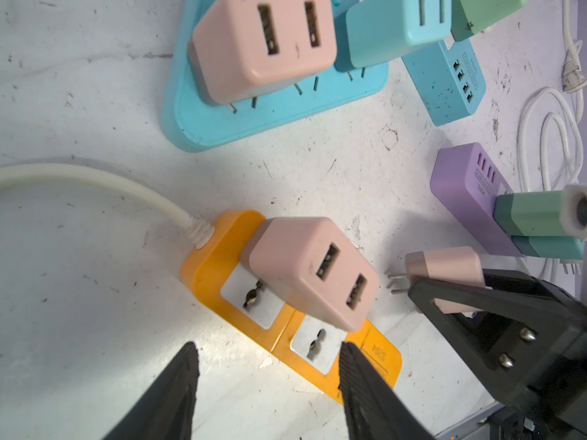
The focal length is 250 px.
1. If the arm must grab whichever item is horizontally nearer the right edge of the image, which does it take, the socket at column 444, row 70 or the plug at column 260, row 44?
the socket
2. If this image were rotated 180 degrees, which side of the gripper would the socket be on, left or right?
left
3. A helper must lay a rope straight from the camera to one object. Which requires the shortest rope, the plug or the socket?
the plug
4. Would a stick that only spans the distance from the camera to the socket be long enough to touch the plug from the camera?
yes
